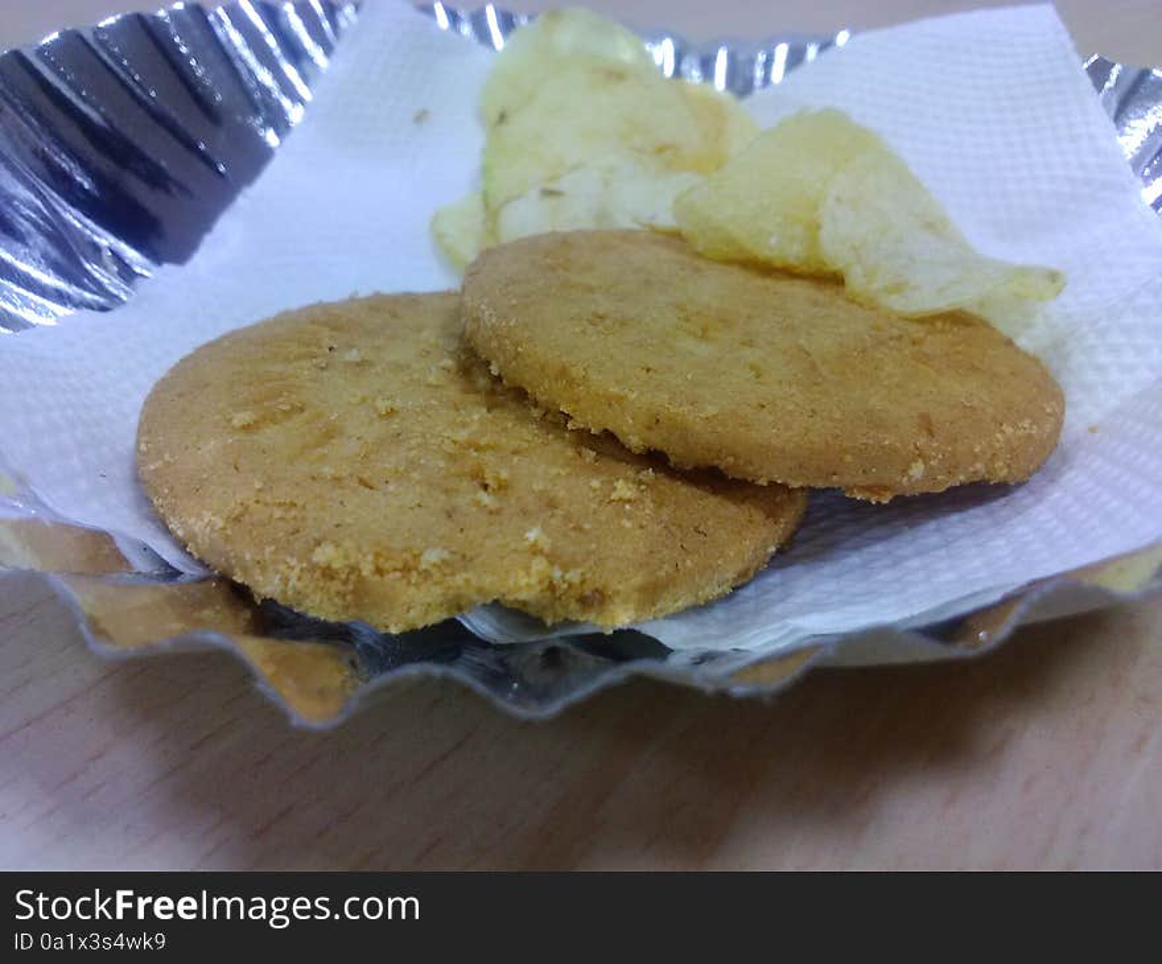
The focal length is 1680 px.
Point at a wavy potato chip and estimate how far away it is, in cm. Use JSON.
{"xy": [853, 223], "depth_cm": 19.2}
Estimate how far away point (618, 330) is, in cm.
17.3
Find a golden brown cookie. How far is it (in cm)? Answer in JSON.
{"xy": [428, 480], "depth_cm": 16.3}
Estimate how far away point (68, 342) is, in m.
0.200
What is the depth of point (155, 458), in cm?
17.2
